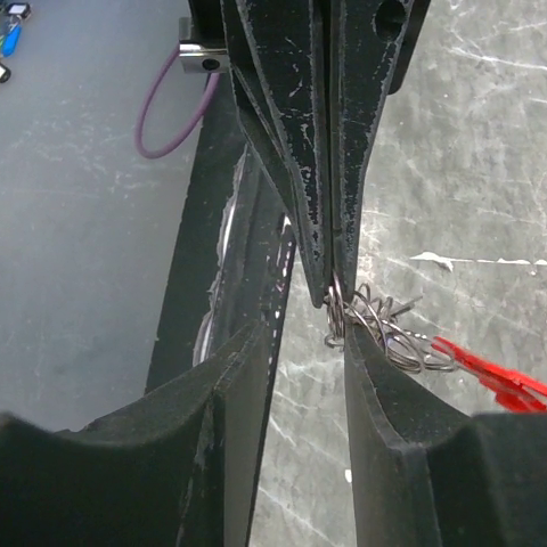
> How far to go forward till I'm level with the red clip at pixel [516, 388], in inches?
roughly 3.1 in
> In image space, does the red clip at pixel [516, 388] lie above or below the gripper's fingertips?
below
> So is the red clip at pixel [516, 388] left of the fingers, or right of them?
right
